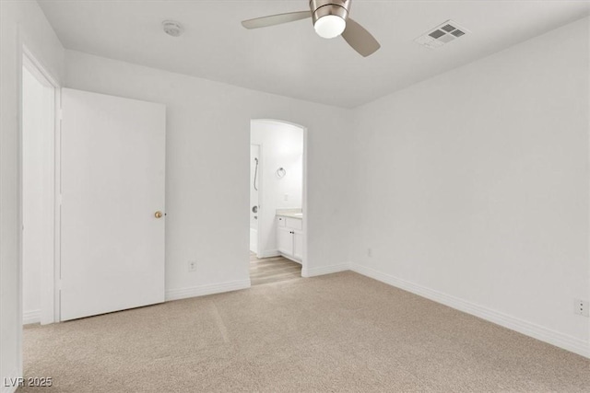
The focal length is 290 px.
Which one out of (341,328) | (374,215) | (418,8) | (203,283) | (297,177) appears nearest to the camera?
(418,8)

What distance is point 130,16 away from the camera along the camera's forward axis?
2217 millimetres

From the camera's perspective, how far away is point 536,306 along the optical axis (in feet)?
8.00

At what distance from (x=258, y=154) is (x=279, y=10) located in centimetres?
350

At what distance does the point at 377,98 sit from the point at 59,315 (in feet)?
14.1

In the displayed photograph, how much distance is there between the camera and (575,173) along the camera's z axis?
224 cm

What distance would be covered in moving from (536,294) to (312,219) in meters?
2.52

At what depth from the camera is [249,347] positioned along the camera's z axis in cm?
223

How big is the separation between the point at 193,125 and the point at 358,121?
241cm

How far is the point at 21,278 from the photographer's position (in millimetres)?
1791

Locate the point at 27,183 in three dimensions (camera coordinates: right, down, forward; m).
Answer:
(-2.39, -0.12, 2.60)

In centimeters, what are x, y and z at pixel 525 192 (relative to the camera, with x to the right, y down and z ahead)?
(199, -3, 251)

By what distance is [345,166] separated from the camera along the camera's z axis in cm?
445

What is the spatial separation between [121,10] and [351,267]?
158 inches

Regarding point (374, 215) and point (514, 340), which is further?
point (374, 215)

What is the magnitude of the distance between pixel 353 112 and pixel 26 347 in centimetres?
444

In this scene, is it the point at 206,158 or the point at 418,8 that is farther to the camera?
the point at 206,158

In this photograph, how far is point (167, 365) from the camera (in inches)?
78.2

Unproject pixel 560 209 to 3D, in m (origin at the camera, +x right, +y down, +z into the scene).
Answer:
(2.11, 0.10, 2.32)

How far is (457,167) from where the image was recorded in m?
3.05

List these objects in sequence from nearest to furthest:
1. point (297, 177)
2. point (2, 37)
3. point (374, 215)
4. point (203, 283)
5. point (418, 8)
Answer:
point (2, 37), point (418, 8), point (203, 283), point (374, 215), point (297, 177)

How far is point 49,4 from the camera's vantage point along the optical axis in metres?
2.08

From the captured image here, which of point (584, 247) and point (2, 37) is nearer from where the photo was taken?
point (2, 37)
